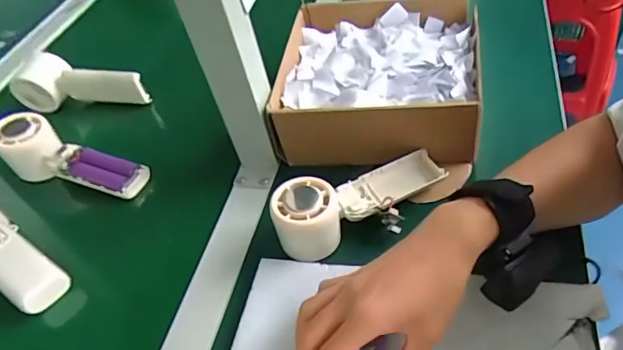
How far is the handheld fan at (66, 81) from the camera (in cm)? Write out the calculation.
Edges: (9, 86), (140, 74)
Physical size ~ 16.3 cm
Apparent size = sqrt((140 - 9)**2 + (86 - 74)**2) = 132 px
Focal length ~ 460 px
Distance from the camera = focal length * physical size / apparent size = 460 * 16.3 / 132 = 56.8 cm
